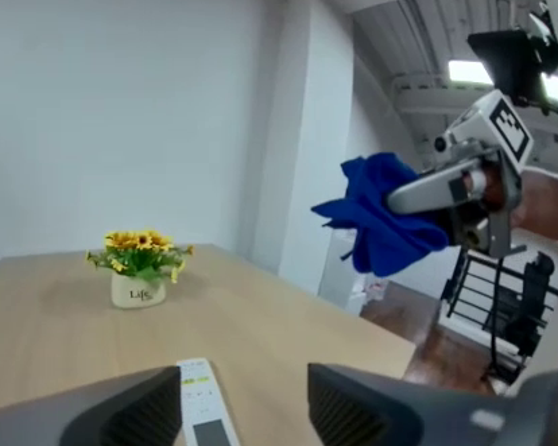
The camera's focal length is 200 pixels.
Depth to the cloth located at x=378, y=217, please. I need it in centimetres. 17.6 cm
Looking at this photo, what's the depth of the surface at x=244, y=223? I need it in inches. 46.3 in
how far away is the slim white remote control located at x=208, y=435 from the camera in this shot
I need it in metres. 0.121 m
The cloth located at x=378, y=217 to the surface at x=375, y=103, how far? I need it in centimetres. 263.2 cm
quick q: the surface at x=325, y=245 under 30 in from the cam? No
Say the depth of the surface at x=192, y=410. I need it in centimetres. 14.5 cm
